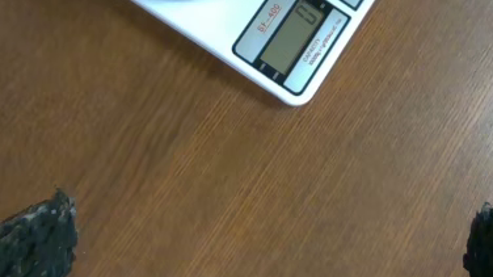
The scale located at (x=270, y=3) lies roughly 8.3 inches from the fingertips.
